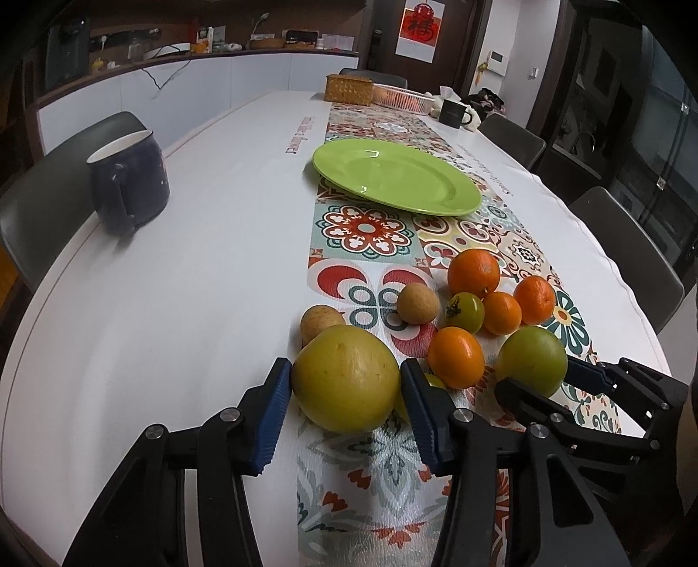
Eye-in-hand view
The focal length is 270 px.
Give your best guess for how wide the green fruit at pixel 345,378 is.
Roughly 45 millimetres.
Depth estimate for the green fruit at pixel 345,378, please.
That's 100 millimetres.
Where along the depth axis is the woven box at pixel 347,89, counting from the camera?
Its depth is about 691 millimetres.
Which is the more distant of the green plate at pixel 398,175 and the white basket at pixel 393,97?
The farther one is the white basket.
